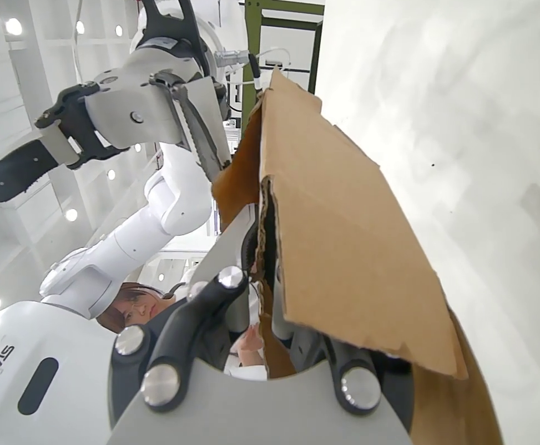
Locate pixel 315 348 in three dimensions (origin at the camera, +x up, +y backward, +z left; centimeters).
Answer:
(-3.5, -7.6, -1.2)

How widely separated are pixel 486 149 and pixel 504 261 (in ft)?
0.270

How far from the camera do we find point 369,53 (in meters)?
0.340

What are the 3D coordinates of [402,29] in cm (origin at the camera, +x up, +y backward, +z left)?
(21.3, -26.5, -14.7)

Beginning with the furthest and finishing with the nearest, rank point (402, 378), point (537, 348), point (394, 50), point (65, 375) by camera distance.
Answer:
1. point (65, 375)
2. point (394, 50)
3. point (537, 348)
4. point (402, 378)

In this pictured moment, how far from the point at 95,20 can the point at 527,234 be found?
23.152 feet

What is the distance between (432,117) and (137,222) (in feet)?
1.607

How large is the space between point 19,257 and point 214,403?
5261 mm

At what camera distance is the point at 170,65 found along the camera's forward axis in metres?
0.165

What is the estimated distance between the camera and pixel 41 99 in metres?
3.971

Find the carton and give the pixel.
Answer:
(347, 231)

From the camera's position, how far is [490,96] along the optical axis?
0.176 m

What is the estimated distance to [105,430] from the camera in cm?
33.0

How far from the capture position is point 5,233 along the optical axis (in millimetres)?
3704

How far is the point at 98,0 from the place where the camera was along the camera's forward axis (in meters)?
4.649

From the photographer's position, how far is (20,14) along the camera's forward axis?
3314 millimetres

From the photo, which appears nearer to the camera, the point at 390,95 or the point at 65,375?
the point at 390,95

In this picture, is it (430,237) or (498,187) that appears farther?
(430,237)
